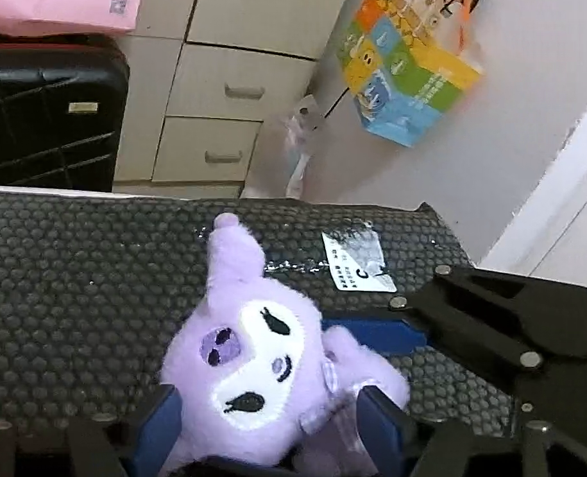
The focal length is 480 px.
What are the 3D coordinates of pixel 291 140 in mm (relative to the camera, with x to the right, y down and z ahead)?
(-3, -230, 1107)

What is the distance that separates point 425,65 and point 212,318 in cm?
65.1

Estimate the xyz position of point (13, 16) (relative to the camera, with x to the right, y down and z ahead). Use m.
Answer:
(-0.421, -0.357, 0.592)

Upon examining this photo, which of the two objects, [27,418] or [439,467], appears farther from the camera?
[27,418]

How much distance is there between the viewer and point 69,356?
0.178 m

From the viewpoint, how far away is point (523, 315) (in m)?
0.163

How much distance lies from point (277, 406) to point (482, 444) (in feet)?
0.242

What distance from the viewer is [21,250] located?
0.207 m

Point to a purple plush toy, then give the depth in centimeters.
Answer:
(258,369), 14.9 centimeters

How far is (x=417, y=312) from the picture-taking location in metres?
0.183

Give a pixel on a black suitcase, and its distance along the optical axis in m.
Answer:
[22, 112], 0.641 m

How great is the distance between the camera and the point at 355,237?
29.3cm

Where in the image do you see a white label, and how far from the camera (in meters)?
[357,263], 0.281 meters

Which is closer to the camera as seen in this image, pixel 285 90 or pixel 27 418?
pixel 27 418

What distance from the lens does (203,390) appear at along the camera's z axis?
0.477 ft

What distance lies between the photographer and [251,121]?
1158 millimetres

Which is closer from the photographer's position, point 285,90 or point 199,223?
point 199,223

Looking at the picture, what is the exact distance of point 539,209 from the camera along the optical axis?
0.671 m

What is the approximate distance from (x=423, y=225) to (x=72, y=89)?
591 mm

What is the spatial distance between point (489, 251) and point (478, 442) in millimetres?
679
